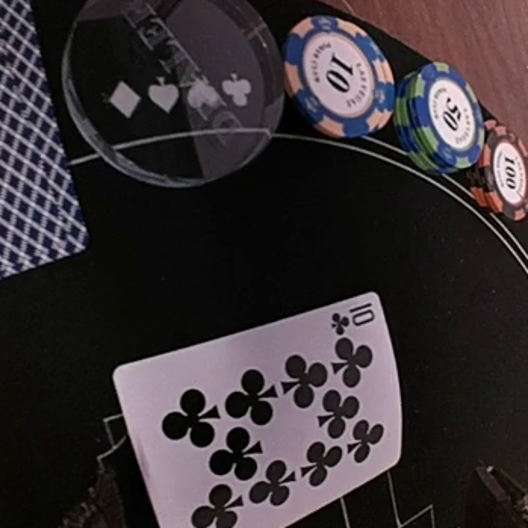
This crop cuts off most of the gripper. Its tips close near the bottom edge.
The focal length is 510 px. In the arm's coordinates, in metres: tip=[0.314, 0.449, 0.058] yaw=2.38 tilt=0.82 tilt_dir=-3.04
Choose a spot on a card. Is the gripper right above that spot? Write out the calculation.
Card: at (257, 424)
Spot straight below the gripper: (217, 465)
Gap right in the image ~ 0.012 m
Gap up in the image ~ 0.010 m
Image right, in the arm's axes = (cos(yaw), sin(yaw)) = (cos(2.38), sin(2.38)) = (-0.724, 0.690)
Image up, in the arm's axes = (-sin(yaw), cos(yaw)) = (-0.690, -0.724)
Move = gap right * image right + gap up * image up = 0.012 * (-0.724, 0.690) + 0.010 * (-0.690, -0.724) = (-0.016, 0.001) m
Goal = tip + move = (0.314, 0.449) + (-0.016, 0.001) = (0.298, 0.450) m
Distance to move = sqrt((-0.016)**2 + 0.001**2) = 0.016 m
Lined up (within 0.02 m)? 0.016 < 0.02, so yes
